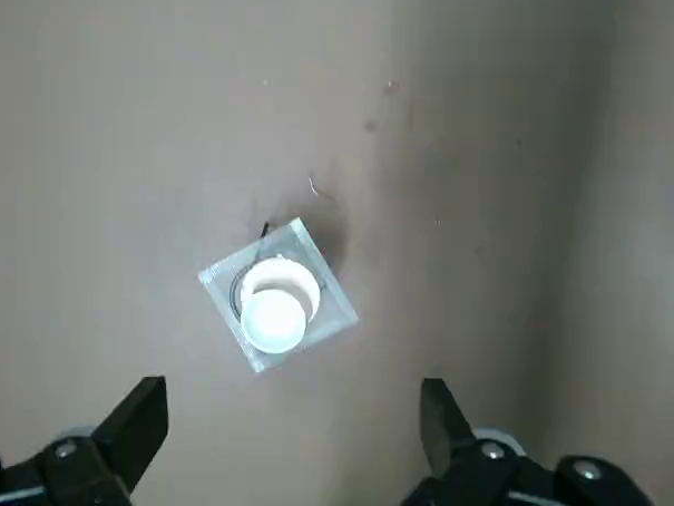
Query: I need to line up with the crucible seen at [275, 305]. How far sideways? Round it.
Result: 4 cm to the left
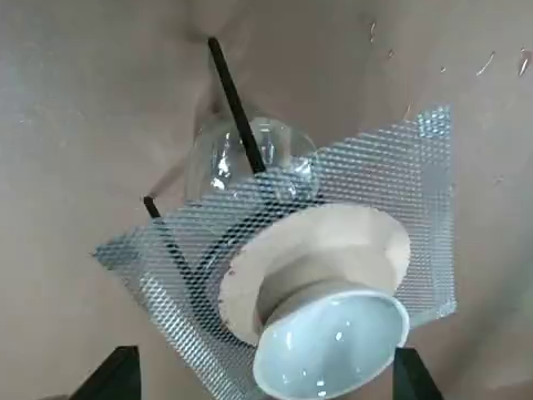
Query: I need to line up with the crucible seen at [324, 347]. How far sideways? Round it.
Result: 2 cm to the right
